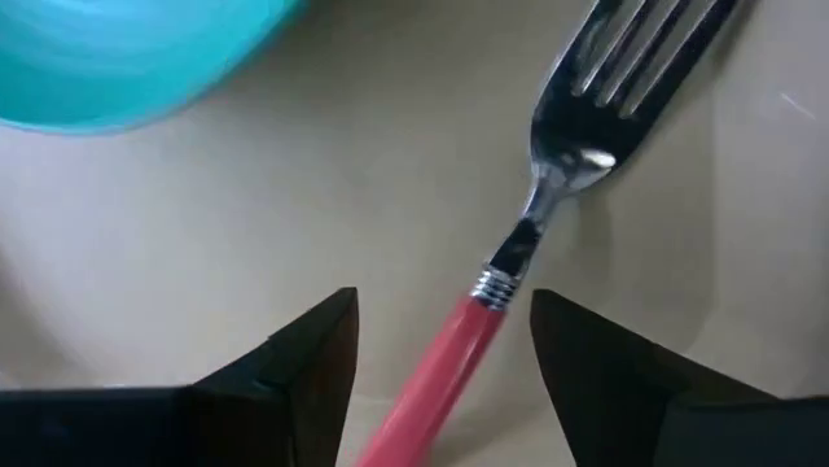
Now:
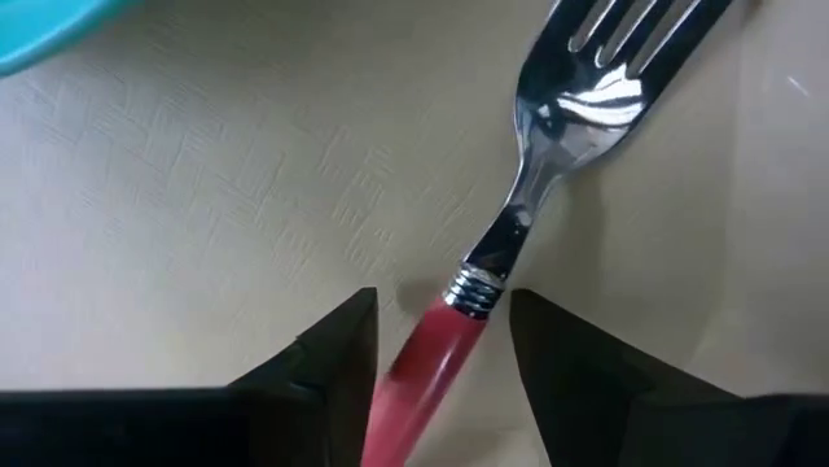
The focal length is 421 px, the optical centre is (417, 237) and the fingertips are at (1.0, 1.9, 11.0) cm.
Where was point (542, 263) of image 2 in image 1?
[557, 267]
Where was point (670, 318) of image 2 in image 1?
[672, 310]
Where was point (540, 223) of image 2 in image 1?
[553, 234]
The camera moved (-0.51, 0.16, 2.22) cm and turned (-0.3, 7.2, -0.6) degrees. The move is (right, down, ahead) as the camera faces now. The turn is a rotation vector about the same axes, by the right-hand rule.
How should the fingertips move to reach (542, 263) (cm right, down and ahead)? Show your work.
In image 1: (557, 267)
Lens distortion: small
Without the rotation = (557, 267) rotated by (0.3, -7.2, 0.6) degrees = (500, 265)
Parallax in x = 500 - 542 = -42 px
Pixels from centre = 500 - 417 = 83 px
Depth = (focal length × move right - pixels from centre × move ahead) / parallax = (421 × (-0.51) - 83 × 2.22) / (-42) = (-214.71 - 184.26) / (-42) = -398.97 / (-42) = 9.5 cm
Right of the camera = (x - centre x) × depth / focal length = (542 - 417) × 9.5 / 421 = 2.8 cm
Down from the camera = (y - centre y) × depth / focal length = (263 - 237) × 9.5 / 421 = 0.6 cm
Offset = (right, down, depth) - fingertips = (2.8, 0.6, 9.5) - (1.0, 1.9, 11.0) = (1.8, -1.3, -1.5) cm
Would closing now pinch that exact spot? maybe
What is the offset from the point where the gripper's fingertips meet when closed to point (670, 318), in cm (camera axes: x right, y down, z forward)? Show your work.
In image 1: (672, 310)
Lens distortion: small
Without the rotation = (672, 310) rotated by (0.3, -7.2, 0.6) degrees = (604, 305)
Parallax in x = 604 - 670 = -66 px
Pixels from centre = 604 - 417 = 187 px
Depth = (focal length × move right - pixels from centre × move ahead) / parallax = (421 × (-0.51) - 187 × 2.22) / (-66) = (-214.71 - 415.14) / (-66) = -629.85 / (-66) = 9.5 cm
Right of the camera = (x - centre x) × depth / focal length = (670 - 417) × 9.5 / 421 = 5.7 cm
Down from the camera = (y - centre y) × depth / focal length = (318 - 237) × 9.5 / 421 = 1.8 cm
Offset = (right, down, depth) - fingertips = (5.7, 1.8, 9.5) - (1.0, 1.9, 11.0) = (4.7, -0.1, -1.5) cm
Would closing now pinch that exact spot? maybe
